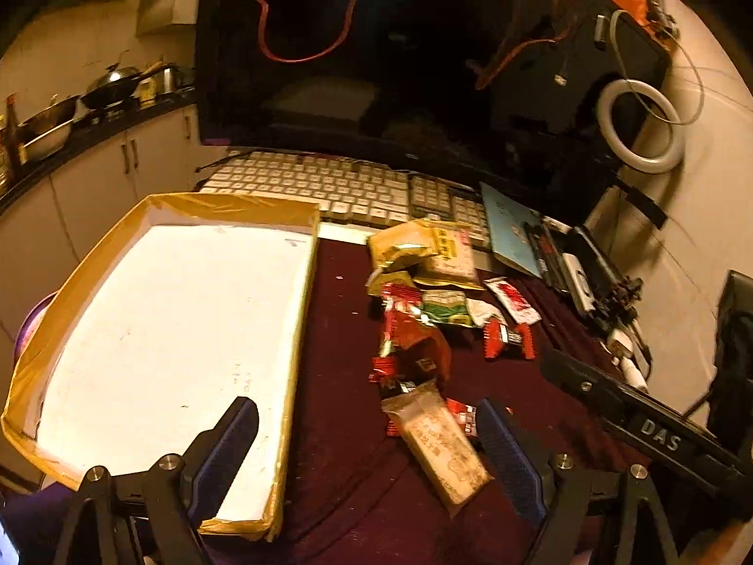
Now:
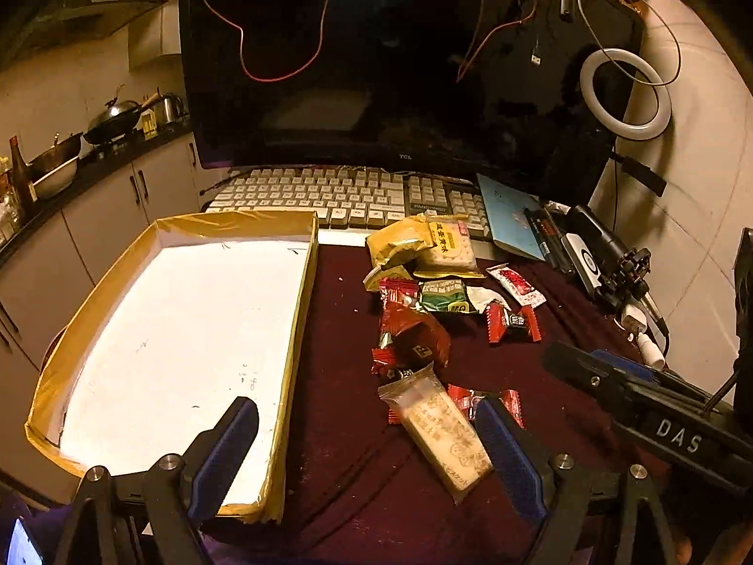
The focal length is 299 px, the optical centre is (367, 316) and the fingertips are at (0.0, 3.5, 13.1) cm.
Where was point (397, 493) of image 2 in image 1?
[394, 506]
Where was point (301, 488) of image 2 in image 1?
[298, 498]
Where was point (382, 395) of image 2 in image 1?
[384, 407]
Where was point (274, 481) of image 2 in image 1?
[278, 498]
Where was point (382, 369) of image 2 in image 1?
[382, 379]
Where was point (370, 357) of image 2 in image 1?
[371, 366]
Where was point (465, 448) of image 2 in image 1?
[462, 463]
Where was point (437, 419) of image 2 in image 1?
[437, 434]
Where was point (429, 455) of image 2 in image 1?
[429, 470]
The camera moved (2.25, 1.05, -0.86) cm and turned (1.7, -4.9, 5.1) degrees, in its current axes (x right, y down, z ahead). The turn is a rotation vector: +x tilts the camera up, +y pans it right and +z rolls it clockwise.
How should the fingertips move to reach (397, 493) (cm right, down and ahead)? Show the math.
Same point in image 1: (394, 506)
Lens distortion: too large to triangulate
Depth by eye ~ 16.2 cm
Right of the camera ~ 1.9 cm
Down from the camera ~ 11.0 cm
From the fingertips = (right, down, depth) - fingertips = (1.9, 11.0, 16.2) - (0.0, 3.5, 13.1) = (1.9, 7.5, 3.1) cm
If I closed now, would that point be between the fingertips? no
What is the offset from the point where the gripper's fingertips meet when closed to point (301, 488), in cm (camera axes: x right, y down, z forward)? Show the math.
Same point in image 1: (298, 498)
Lens distortion: noticeable, but triangulation still works here
With the camera's turn undone = (298, 498) rotated by (-1.7, 4.9, -5.1) degrees = (340, 512)
Shift in x = 340 - 301 = 39 px
Pixels from centre = 340 - 367 = -27 px
Depth = (focal length * move right - pixels from centre * move ahead) / shift = (299 * 2.25 - (-27) * (-0.86)) / 39 = (672.75 - 23.22) / 39 = 649.53 / 39 = 16.7 cm
Right of the camera ~ -4.3 cm
Down from the camera ~ 11.1 cm
From the fingertips = (right, down, depth) - fingertips = (-4.3, 11.1, 16.7) - (0.0, 3.5, 13.1) = (-4.3, 7.6, 3.6) cm
If I closed now, would that point be between the fingertips? no
